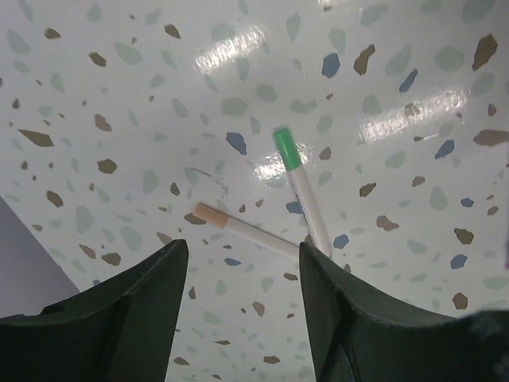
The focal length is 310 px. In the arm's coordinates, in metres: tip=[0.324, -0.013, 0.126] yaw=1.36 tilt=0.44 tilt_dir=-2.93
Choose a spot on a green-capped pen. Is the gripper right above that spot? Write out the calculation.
Green-capped pen: pixel (302, 196)
Spot straight below the gripper: (274, 164)
Gap right in the image ~ 0.024 m
Gap up in the image ~ -0.026 m
Image right, in the arm's axes = (cos(yaw), sin(yaw)) = (cos(1.36), sin(1.36)) = (0.209, 0.978)
Image up, in the arm's axes = (-sin(yaw), cos(yaw)) = (-0.978, 0.209)
Move = gap right * image right + gap up * image up = 0.024 * (0.209, 0.978) + (-0.026) * (-0.978, 0.209) = (0.030, 0.018) m
Target = tip + move = (0.324, -0.013) + (0.030, 0.018) = (0.354, 0.005) m
Distance to move = sqrt(0.030**2 + 0.018**2) = 0.035 m
Lined up (within 0.02 m)? 0.035 >= 0.02, so no
